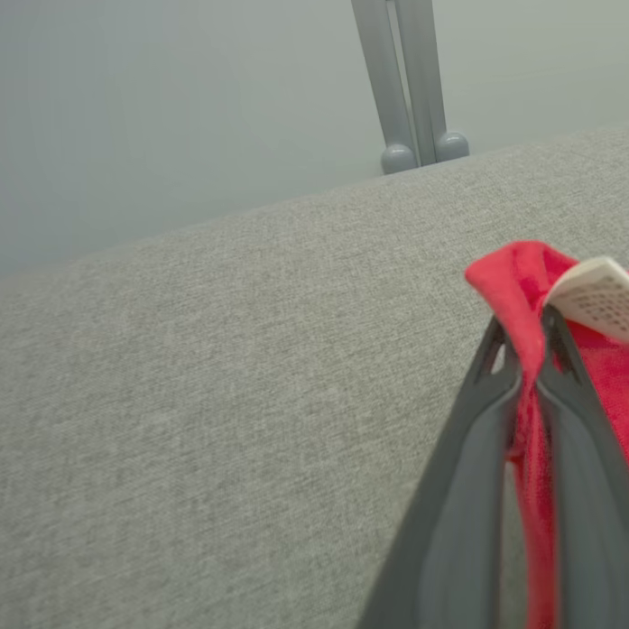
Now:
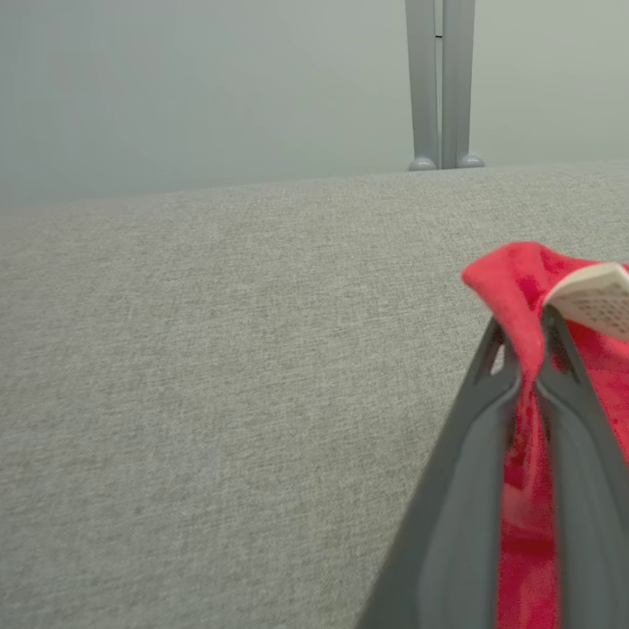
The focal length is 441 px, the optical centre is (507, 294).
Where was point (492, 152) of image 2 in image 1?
[472, 125]
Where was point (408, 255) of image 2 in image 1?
[391, 317]
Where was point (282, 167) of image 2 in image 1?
[236, 180]
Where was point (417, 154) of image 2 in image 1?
[388, 141]
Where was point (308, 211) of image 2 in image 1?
[250, 263]
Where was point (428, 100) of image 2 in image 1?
[390, 76]
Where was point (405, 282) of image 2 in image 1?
[392, 365]
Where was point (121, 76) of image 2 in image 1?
[22, 105]
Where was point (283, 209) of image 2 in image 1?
[217, 265]
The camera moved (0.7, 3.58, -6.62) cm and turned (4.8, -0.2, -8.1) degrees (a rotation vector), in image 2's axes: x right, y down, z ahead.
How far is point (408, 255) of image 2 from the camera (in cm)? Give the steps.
In image 1: (391, 317)
Lens distortion: small
With the camera's turn undone = (391, 317) rotated by (-4.8, 0.2, 8.1) degrees = (387, 338)
Parallax in y = 338 - 255 = 83 px
Pixels from centre = 338 - 294 = 44 px
Depth = (focal length × move down - pixels from centre × move ahead) / parallax = (441 × 3.58 - 44 × (-6.62)) / 83 = (1578.78 - (-291.28)) / 83 = 1870.06 / 83 = 22.5 cm
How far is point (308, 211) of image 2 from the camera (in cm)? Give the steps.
In image 1: (250, 263)
Lens distortion: small
With the camera's turn undone = (250, 263) rotated by (-4.8, 0.2, 8.1) degrees = (258, 264)
Parallax in y = 264 - 211 = 53 px
Pixels from centre = 264 - 294 = -30 px
Depth = (focal length × move down - pixels from centre × move ahead) / parallax = (441 × 3.58 - (-30) × (-6.62)) / 53 = (1578.78 - 198.6) / 53 = 1380.18 / 53 = 26.0 cm
